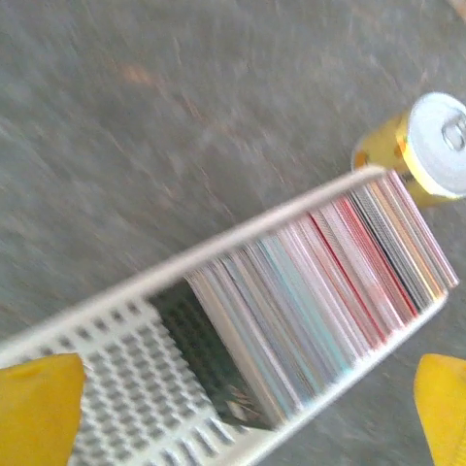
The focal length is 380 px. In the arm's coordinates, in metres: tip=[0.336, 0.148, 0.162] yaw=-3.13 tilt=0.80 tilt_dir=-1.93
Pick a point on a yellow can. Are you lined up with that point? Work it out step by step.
Yellow can: pixel (436, 145)
Spot straight below the gripper: (167, 352)
Gap right in the image ≈ 0.164 m
Gap up in the image ≈ 0.133 m
Image right, in the arm's axes = (cos(yaw), sin(yaw)) = (cos(-3.13), sin(-3.13)) = (-1.000, -0.012)
Image up, in the arm's axes = (-sin(yaw), cos(yaw)) = (0.012, -1.000)
Move = gap right * image right + gap up * image up = 0.164 * (-1.000, -0.012) + 0.133 * (0.012, -1.000) = (-0.162, -0.135) m
New position = tip + move = (0.336, 0.148) + (-0.162, -0.135) = (0.174, 0.013) m
Length of the move = sqrt((-0.162)^2 + (-0.135)^2) = 0.211 m
Lined up (within 0.02 m)? 0.211 >= 0.02, so no
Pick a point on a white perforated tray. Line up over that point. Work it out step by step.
White perforated tray: pixel (130, 373)
Spot straight below the gripper: (167, 352)
Gap right in the image ≈ -0.020 m
Gap up in the image ≈ -0.012 m
Image right, in the arm's axes = (cos(yaw), sin(yaw)) = (cos(-3.13), sin(-3.13)) = (-1.000, -0.012)
Image up, in the arm's axes = (-sin(yaw), cos(yaw)) = (0.012, -1.000)
Move = gap right * image right + gap up * image up = -0.020 * (-1.000, -0.012) + (-0.012) * (0.012, -1.000) = (0.020, 0.012) m
New position = tip + move = (0.336, 0.148) + (0.020, 0.012) = (0.356, 0.160) m
Length of the move = sqrt(0.020^2 + 0.012^2) = 0.023 m
Lined up to begin with (within 0.02 m)? 0.023 >= 0.02, so no
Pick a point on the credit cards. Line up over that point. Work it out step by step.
Credit cards: pixel (325, 291)
Spot straight below the gripper: (167, 352)
Gap right in the image ≈ 0.074 m
Gap up in the image ≈ 0.031 m
Image right, in the arm's axes = (cos(yaw), sin(yaw)) = (cos(-3.13), sin(-3.13)) = (-1.000, -0.012)
Image up, in the arm's axes = (-sin(yaw), cos(yaw)) = (0.012, -1.000)
Move = gap right * image right + gap up * image up = 0.074 * (-1.000, -0.012) + 0.031 * (0.012, -1.000) = (-0.074, -0.032) m
New position = tip + move = (0.336, 0.148) + (-0.074, -0.032) = (0.262, 0.116) m
Length of the move = sqrt((-0.074)^2 + (-0.032)^2) = 0.081 m
Lined up to begin with (within 0.02 m)? 0.081 >= 0.02, so no
